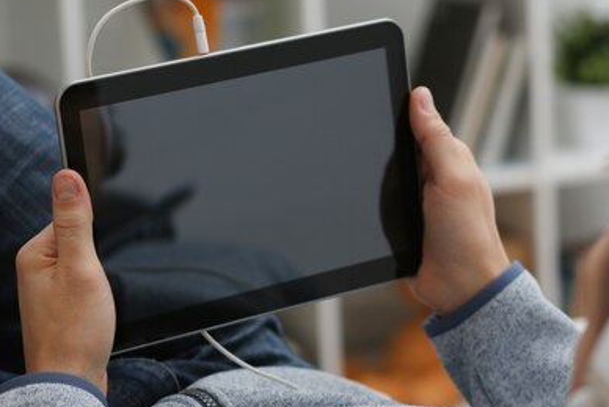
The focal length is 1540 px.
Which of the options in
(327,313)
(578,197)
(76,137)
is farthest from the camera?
(578,197)

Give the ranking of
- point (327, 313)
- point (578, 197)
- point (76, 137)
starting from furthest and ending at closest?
point (578, 197)
point (327, 313)
point (76, 137)

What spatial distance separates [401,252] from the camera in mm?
1027

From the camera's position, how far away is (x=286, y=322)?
8.44 ft

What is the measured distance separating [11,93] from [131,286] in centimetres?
19

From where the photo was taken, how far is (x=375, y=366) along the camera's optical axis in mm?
2585

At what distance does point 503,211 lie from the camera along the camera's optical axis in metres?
2.64

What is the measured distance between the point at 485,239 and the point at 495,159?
1.56 m

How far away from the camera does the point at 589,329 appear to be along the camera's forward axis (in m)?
0.68

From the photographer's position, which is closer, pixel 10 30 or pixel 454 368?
pixel 454 368

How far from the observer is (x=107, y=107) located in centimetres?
93

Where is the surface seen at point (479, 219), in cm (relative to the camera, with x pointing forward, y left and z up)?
(101, -12, -1)

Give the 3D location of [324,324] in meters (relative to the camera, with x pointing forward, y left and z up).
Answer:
(2.40, -0.03, -0.19)

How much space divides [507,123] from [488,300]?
158 centimetres

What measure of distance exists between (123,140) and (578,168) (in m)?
1.71

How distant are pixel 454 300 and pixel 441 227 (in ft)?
0.16

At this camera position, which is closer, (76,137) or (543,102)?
(76,137)

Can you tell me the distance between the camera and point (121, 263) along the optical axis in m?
0.95

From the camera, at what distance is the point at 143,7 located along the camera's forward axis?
2.47 metres

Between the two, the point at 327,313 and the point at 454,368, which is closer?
the point at 454,368

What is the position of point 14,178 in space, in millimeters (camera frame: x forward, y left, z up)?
(1013, 191, 17)

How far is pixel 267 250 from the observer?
102 centimetres

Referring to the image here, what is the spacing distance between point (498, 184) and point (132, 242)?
5.29 feet
